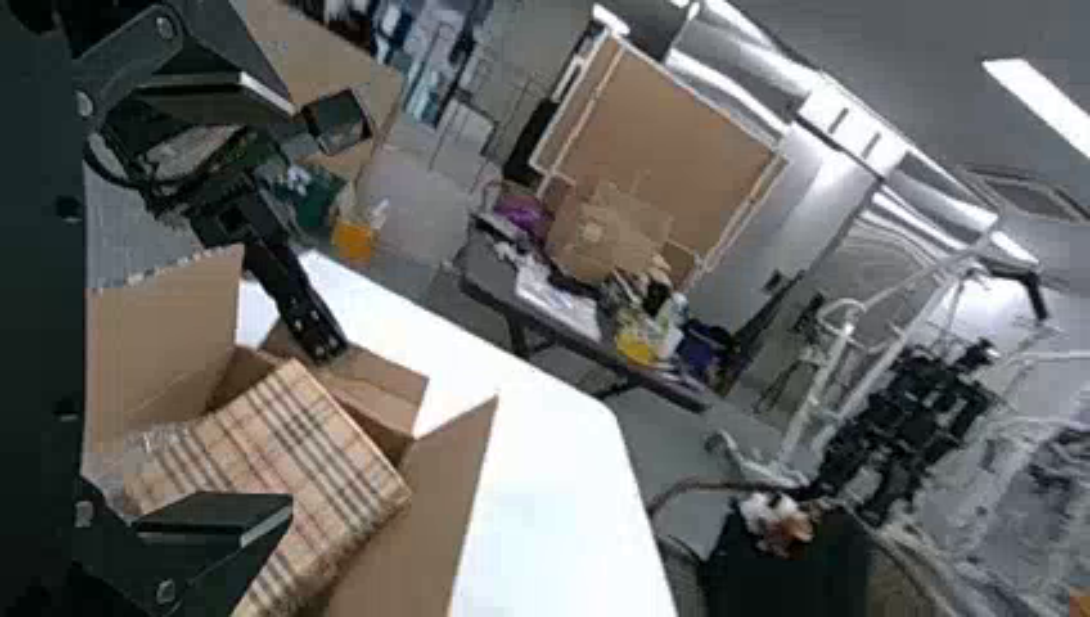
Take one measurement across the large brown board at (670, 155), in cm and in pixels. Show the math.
Actual size ≈ 114.5 cm
Edges: (596, 110), (745, 202)
Size in pixels = √((745 − 596)² + (202 − 110)²) = 175 px
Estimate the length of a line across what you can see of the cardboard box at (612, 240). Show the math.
Actual size ≈ 37.0 cm
Edges: (558, 213), (652, 260)
Size in pixels = √((652 − 558)² + (260 − 213)²) = 105 px
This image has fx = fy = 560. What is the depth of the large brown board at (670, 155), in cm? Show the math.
Distance from the camera = focal length × actual size ÷ size in pixels = 560 × 114.5 ÷ 175 = 366.4 cm
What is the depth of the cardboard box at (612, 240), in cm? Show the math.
Distance from the camera = focal length × actual size ÷ size in pixels = 560 × 37.0 ÷ 105 = 197.3 cm
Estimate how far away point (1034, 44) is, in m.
2.822
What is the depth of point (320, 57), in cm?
302.7
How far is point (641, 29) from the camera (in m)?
5.850
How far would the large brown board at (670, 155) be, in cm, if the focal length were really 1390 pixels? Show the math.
Distance from the camera = focal length × actual size ÷ size in pixels = 1390 × 114.5 ÷ 175 = 909.5 cm
